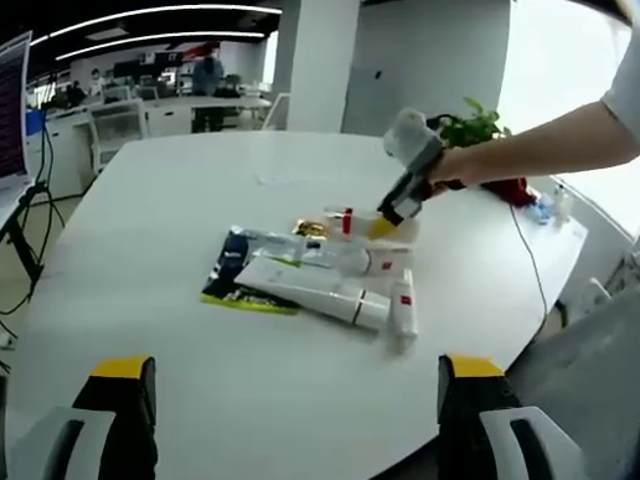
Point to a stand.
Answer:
(20,247)

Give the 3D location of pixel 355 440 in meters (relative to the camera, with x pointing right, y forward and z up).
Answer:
(0.036, 0.183, -0.178)

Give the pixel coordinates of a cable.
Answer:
[535,268]

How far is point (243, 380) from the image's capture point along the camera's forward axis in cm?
21.9

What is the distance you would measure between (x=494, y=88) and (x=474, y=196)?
2.018 metres

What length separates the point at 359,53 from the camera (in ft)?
10.163

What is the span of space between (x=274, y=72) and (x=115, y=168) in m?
2.768

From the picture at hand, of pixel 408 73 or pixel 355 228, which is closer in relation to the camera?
pixel 355 228

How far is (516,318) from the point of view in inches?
13.35

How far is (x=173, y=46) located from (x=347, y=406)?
6.159 meters

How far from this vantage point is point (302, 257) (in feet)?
1.265

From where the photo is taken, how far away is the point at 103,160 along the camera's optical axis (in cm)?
136.4

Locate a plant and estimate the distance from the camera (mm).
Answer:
(470, 127), 863 mm

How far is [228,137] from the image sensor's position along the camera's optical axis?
966 millimetres

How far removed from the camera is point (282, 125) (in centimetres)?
275.4

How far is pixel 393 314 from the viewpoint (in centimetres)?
29.1

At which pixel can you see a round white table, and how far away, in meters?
(168, 352), 0.220 meters

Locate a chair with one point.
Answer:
(589, 366)

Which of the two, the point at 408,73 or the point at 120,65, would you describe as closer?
the point at 408,73

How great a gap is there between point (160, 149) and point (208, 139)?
20.8cm

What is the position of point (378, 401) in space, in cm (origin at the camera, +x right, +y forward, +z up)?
(6.2, 22.1, -15.8)

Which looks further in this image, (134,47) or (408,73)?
(134,47)
